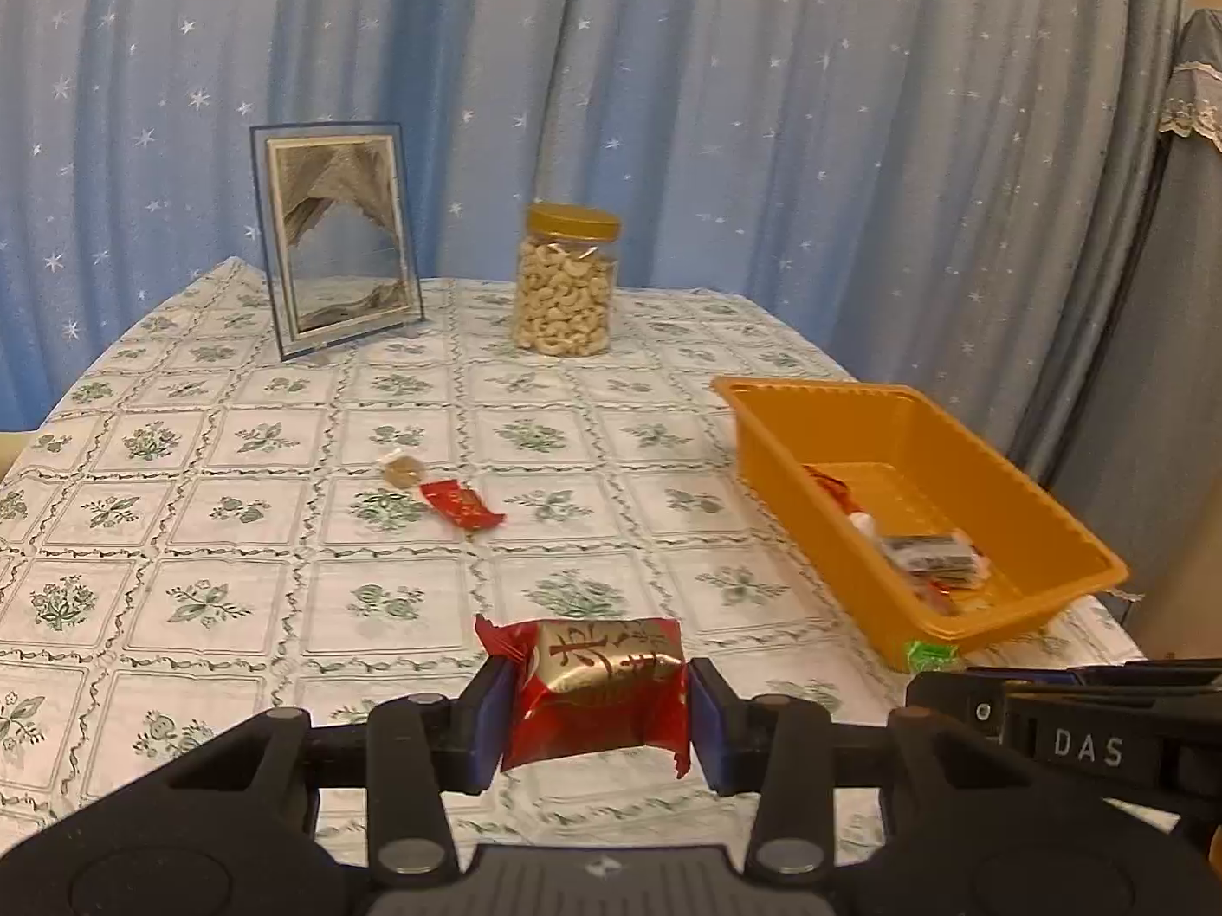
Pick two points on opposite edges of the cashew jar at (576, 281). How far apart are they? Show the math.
Actual size: about 9.4 cm
Edge pixels: (517, 276), (614, 285)
Size in pixels = sqrt((614 - 517)^2 + (285 - 276)^2) = 97 px
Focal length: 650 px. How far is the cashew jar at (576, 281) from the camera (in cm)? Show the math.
Depth = focal length * actual size / size in pixels = 650 * 9.4 / 97 = 63.0 cm
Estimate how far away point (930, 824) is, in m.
0.061
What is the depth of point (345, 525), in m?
0.369
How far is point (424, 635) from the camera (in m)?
0.309
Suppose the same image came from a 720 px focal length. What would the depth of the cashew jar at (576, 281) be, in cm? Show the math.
Depth = focal length * actual size / size in pixels = 720 * 9.4 / 97 = 69.8 cm
